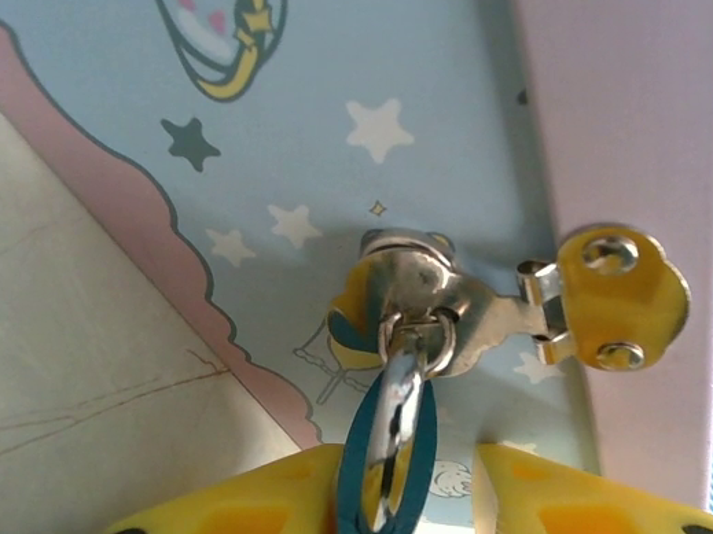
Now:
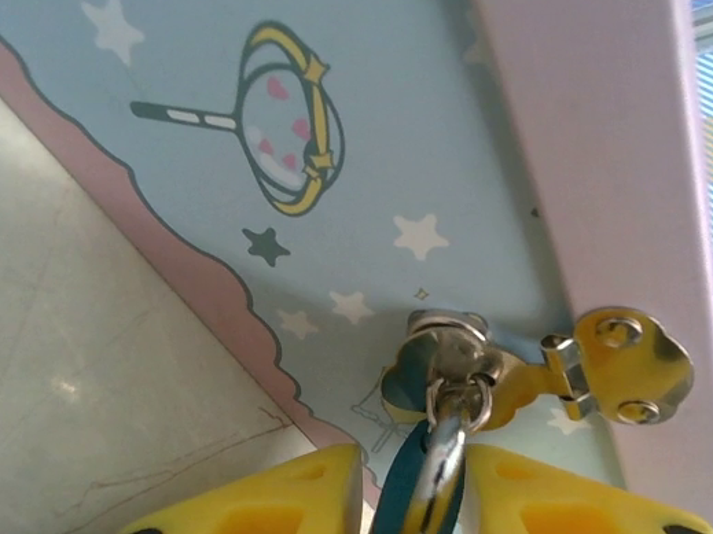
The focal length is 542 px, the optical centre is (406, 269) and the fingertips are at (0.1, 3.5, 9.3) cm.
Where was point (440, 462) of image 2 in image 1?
[396, 407]
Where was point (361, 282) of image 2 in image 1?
[307, 192]
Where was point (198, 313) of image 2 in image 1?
[113, 235]
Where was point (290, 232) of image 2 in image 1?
[220, 124]
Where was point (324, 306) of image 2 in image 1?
[263, 225]
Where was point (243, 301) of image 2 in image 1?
[166, 218]
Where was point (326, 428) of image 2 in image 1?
[266, 377]
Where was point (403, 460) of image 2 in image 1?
[361, 418]
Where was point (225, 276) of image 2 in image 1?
[143, 185]
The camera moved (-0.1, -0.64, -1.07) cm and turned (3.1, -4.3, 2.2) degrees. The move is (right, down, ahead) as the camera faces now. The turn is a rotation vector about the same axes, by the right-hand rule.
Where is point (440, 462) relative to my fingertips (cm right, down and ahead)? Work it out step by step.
Match in image 1: (396, 407)
Lens distortion: small, but the shift is too small to rely on once the turn is undone
Depth ~ 7.3 cm
Right of the camera = (x - centre x) * depth / focal length = (440 - 406) * 7.3 / 542 = 0.5 cm
Down from the camera = (y - centre y) * depth / focal length = (462 - 269) * 7.3 / 542 = 2.6 cm
From the fingertips = (right, down, depth) - fingertips = (0.5, 2.6, 7.3) - (0.1, 3.5, 9.3) = (0.4, -0.9, -2.0) cm
Would closing now pinch that exact spot? maybe
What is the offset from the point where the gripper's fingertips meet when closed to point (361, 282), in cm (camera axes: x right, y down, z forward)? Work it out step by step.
Match in image 1: (307, 192)
Lens distortion: small
Corrected for the turn = (307, 192) rotated by (-3.1, 4.3, -2.2) degrees = (347, 225)
Disparity in y = 225 - 282 = -57 px
Pixels from centre = 225 - 269 = -44 px
Depth = (focal length * move down - pixels from centre * move ahead) / disparity = (542 * (-0.64) - (-44) * (-1.07)) / (-57) = (-346.88 - 47.08) / (-57) = -393.96 / (-57) = 6.9 cm
Right of the camera = (x - centre x) * depth / focal length = (361 - 406) * 6.9 / 542 = -0.6 cm
Down from the camera = (y - centre y) * depth / focal length = (282 - 269) * 6.9 / 542 = 0.2 cm
From the fingertips = (right, down, depth) - fingertips = (-0.6, 0.2, 6.9) - (0.1, 3.5, 9.3) = (-0.7, -3.3, -2.4) cm
Would closing now pinch that exact spot? no
